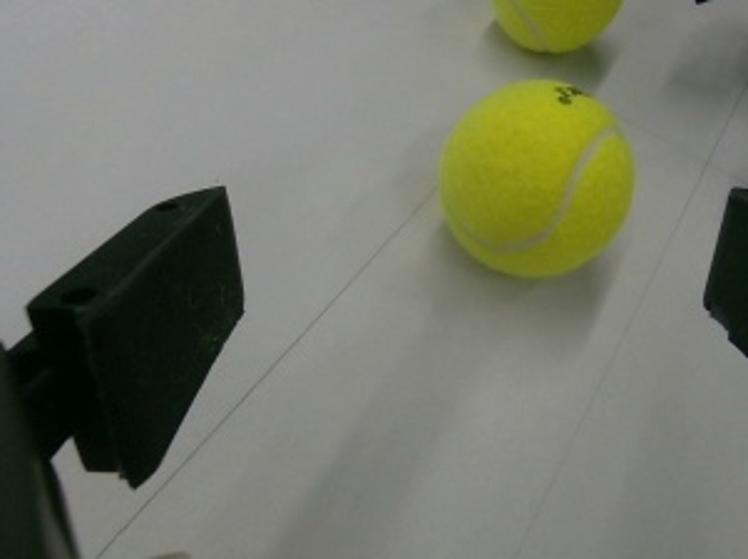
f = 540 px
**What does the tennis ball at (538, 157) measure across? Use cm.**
6.0 centimeters

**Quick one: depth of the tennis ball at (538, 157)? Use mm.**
156 millimeters

